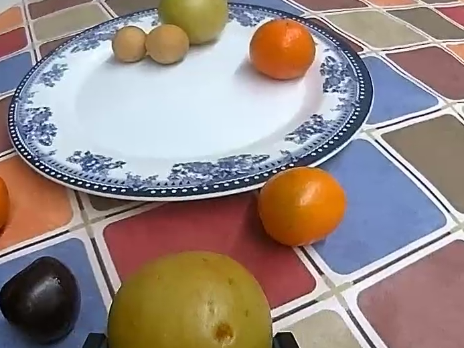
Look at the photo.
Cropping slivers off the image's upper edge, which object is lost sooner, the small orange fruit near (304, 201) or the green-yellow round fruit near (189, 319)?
the small orange fruit
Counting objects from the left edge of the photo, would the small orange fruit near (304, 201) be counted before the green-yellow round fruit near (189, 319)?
no
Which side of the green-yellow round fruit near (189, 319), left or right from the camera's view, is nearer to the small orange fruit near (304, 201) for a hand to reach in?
right
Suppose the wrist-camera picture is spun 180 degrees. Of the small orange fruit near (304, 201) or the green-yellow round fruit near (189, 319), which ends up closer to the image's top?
the green-yellow round fruit
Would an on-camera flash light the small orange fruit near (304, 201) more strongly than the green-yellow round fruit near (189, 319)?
no
